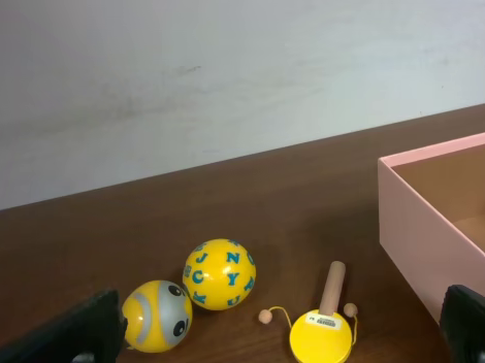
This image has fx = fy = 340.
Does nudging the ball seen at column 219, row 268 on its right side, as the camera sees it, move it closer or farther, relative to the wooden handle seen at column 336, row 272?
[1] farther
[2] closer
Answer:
[1] farther
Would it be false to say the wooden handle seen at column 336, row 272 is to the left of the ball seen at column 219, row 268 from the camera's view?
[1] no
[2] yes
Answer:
[2] yes
